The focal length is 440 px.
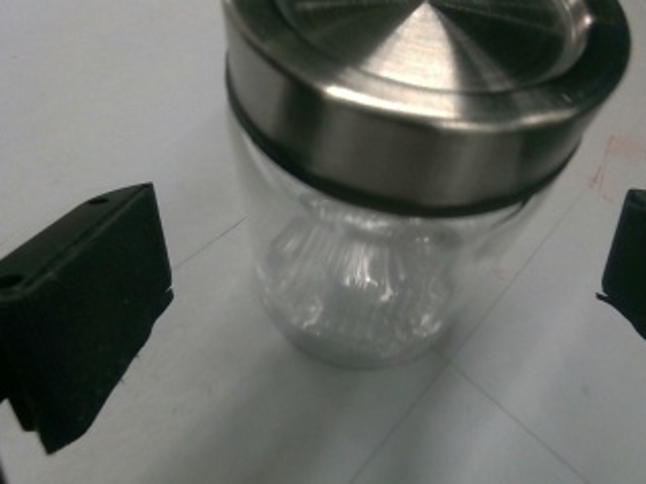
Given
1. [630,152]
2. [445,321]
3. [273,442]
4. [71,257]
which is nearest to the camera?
[71,257]

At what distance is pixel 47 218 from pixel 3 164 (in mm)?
34

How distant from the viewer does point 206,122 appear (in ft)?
0.66

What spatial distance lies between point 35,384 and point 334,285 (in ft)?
0.36

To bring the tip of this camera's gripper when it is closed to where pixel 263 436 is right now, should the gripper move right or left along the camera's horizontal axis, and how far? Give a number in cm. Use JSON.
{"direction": "left", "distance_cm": 3.1}

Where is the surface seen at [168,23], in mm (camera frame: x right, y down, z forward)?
(-81, -116, 239)

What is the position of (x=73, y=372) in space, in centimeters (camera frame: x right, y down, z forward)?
(-3.5, 1.8, 6.4)

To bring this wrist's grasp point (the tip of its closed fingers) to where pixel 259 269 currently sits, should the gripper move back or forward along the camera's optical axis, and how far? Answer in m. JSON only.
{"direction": "forward", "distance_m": 0.056}

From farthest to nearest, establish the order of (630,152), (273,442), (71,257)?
(630,152)
(273,442)
(71,257)

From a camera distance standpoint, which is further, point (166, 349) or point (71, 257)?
point (166, 349)

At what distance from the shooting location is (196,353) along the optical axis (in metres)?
0.15

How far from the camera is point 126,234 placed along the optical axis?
74mm

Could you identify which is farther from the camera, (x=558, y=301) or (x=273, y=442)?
(x=558, y=301)

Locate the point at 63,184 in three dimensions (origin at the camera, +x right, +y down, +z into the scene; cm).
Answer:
(-10.1, -2.3, 18.1)

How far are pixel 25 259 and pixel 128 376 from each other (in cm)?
9.1

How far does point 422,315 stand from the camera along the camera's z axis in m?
0.15

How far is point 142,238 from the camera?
0.255 ft

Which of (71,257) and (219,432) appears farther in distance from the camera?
(219,432)

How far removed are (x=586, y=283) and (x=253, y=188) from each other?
138 mm

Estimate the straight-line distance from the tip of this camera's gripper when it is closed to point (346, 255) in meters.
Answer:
0.06

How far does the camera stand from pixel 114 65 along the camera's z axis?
0.719 ft

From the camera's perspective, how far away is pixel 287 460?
0.421 ft

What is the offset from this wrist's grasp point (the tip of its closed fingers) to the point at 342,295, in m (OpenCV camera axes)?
(-0.007, 0.024, 0.050)

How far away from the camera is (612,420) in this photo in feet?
0.45

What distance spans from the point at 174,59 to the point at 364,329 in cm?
16.6

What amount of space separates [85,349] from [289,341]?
88 mm

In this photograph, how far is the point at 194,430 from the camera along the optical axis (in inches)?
5.23
